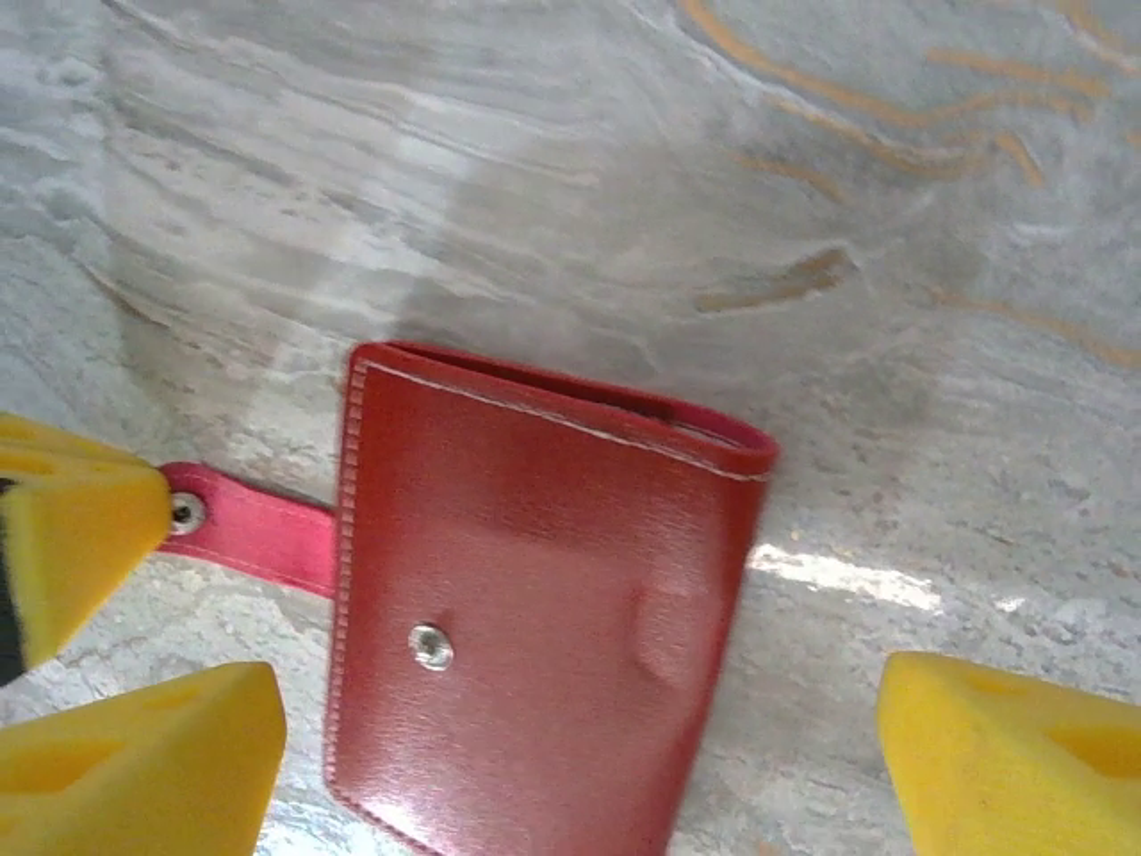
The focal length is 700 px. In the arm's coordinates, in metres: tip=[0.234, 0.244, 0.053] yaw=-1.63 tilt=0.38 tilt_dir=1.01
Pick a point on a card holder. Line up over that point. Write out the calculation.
Card holder: pixel (537, 609)
Where the gripper would land: (629, 603)
Gap right in the image ≈ -0.017 m
Gap up in the image ≈ -0.004 m
Image right, in the arm's axes = (cos(yaw), sin(yaw)) = (cos(-1.63), sin(-1.63)) = (-0.059, -0.998)
Image up, in the arm's axes = (-sin(yaw), cos(yaw)) = (0.998, -0.059)
Move = gap right · image right + gap up · image up = -0.017 · (-0.059, -0.998) + (-0.004) · (0.998, -0.059) = (-0.003, 0.017) m
Target = tip + move = (0.234, 0.244) + (-0.003, 0.017) = (0.231, 0.261) m
Length of the move = √((-0.003)² + 0.017²) = 0.017 m
Already lined up (within 0.02 m)? 0.017 < 0.02, so yes
